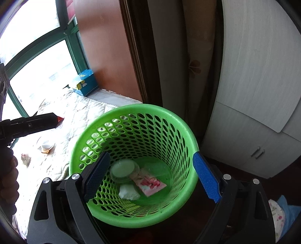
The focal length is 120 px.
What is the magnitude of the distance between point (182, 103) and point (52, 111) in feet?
2.71

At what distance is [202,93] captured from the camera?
582mm

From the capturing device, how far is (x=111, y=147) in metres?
0.33

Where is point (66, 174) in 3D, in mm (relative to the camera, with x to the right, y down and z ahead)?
(-240, 150, 235)

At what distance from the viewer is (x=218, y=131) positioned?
0.54 m

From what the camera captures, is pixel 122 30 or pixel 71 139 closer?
pixel 122 30

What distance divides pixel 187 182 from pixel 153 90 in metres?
0.31

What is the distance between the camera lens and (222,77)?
0.35m

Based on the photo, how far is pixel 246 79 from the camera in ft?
0.94

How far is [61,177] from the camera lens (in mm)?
227

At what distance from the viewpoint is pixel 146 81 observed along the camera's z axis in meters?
0.34

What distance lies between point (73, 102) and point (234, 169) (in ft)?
3.73

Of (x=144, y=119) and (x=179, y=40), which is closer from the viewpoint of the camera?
(x=144, y=119)

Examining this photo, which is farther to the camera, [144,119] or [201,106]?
[201,106]

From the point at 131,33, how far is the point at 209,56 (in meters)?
0.37

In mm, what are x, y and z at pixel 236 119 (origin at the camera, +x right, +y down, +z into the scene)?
(384, -7, 424)

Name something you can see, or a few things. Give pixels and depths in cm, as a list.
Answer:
- yogurt tub [123, 171]: 32.7 cm

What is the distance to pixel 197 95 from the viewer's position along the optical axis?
1.982ft
